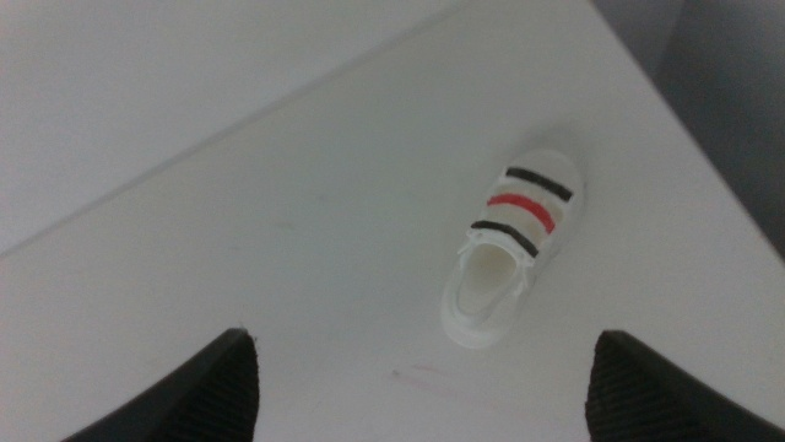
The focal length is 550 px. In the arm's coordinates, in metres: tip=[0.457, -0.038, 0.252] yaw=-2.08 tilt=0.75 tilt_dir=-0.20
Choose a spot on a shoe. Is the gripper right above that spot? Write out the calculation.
Shoe: pixel (514, 257)
Going straight down, the gripper lands at: (510, 411)
Gap right in the picture ≈ 0.012 m
Gap up in the picture ≈ 0.080 m
Picture right, in the arm's axes = (cos(yaw), sin(yaw)) = (cos(-2.08), sin(-2.08)) = (-0.487, -0.873)
Picture up, in the arm's axes = (-sin(yaw), cos(yaw)) = (0.873, -0.487)
Move = gap right · picture right + gap up · picture up = 0.012 · (-0.487, -0.873) + 0.080 · (0.873, -0.487) = (0.064, -0.049) m
New position = tip + move = (0.457, -0.038) + (0.064, -0.049) = (0.521, -0.087) m
Length of the move = √(0.064² + (-0.049)²) = 0.081 m
Lined up (within 0.02 m)? 0.081 ≥ 0.02, so no
